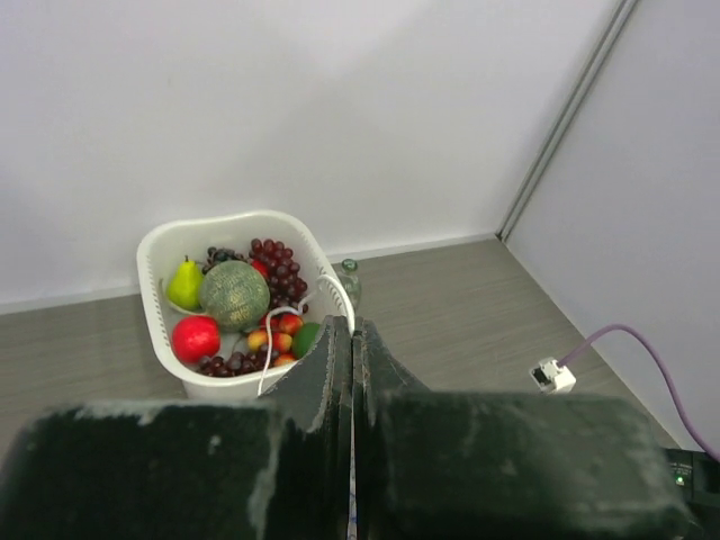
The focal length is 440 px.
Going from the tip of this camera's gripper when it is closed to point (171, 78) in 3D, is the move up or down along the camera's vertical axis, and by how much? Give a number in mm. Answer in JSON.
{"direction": "up", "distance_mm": 292}

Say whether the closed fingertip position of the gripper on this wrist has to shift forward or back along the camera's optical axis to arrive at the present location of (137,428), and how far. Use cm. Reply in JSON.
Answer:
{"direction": "back", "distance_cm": 11.7}

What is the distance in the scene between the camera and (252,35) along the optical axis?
24.36 inches

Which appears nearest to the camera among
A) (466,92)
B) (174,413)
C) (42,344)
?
(174,413)

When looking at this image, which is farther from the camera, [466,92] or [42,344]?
[466,92]

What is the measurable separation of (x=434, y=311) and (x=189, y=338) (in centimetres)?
49.0

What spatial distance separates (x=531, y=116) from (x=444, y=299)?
43.6 cm

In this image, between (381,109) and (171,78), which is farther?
(381,109)

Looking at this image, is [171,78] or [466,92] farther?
[466,92]

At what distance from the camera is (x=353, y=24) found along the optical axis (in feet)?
2.177

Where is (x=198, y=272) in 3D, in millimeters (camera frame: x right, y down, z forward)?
(-286, 1, 777)

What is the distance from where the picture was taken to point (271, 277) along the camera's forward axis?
79.5 centimetres

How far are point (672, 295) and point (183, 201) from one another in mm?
904

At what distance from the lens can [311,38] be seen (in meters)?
0.654

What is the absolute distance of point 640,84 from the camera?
0.820 meters

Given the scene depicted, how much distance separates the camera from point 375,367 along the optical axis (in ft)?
0.320

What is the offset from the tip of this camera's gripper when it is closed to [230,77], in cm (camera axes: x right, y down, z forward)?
(-19.0, -30.6, 49.8)

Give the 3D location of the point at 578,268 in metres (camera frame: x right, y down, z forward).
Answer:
(0.496, -0.010, 1.001)

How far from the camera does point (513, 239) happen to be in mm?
1175

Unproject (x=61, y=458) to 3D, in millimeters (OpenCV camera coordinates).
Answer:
(-22, 13, 31)

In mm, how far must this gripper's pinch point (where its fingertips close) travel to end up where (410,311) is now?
779

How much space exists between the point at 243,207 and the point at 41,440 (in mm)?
821

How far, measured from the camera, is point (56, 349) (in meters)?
0.707

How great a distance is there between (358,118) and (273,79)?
0.169 meters

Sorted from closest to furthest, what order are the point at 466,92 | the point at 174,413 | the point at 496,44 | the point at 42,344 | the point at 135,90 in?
the point at 174,413 < the point at 135,90 < the point at 42,344 < the point at 496,44 < the point at 466,92

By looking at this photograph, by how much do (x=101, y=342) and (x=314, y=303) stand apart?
1.179 feet

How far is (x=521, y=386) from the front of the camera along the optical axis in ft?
2.741
